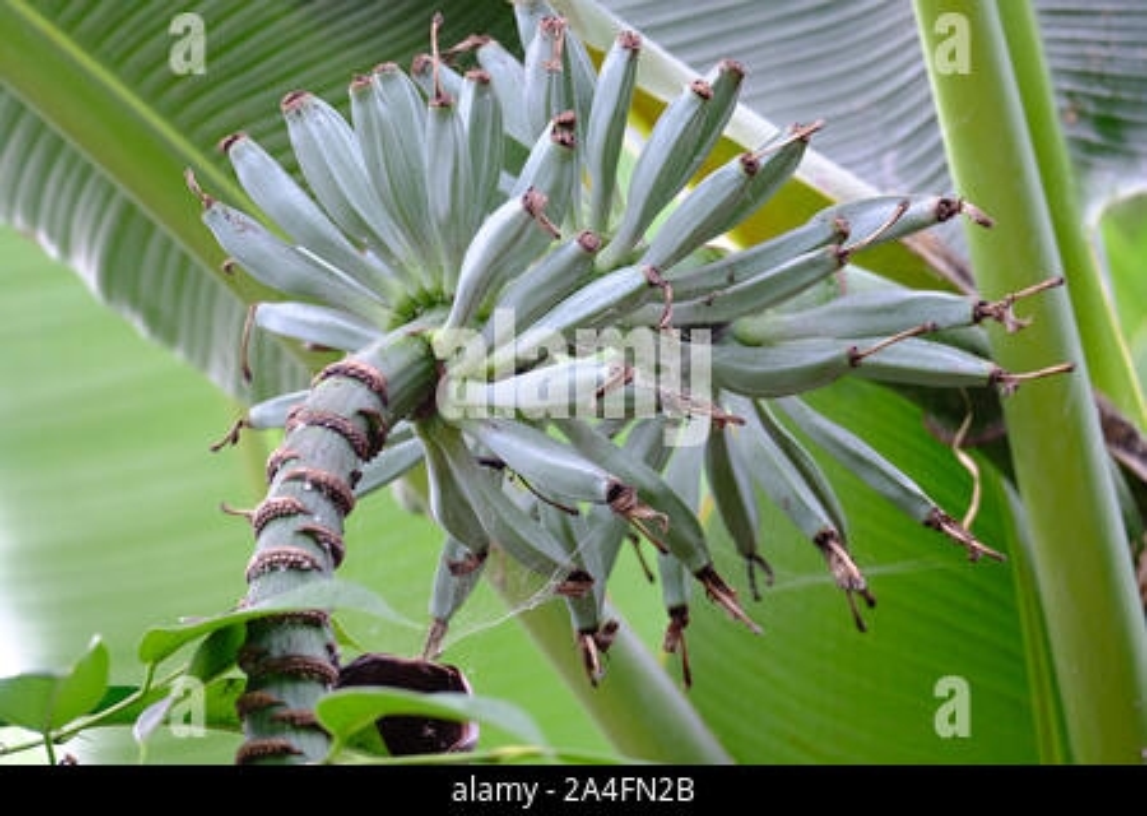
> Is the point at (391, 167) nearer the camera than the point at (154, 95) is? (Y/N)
Y
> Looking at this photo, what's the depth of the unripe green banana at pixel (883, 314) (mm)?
690mm
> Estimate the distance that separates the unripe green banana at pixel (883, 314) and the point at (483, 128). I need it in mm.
167mm
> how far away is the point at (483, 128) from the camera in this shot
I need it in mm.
662mm
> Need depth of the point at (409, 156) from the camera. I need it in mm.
668mm
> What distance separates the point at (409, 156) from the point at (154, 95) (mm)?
337mm
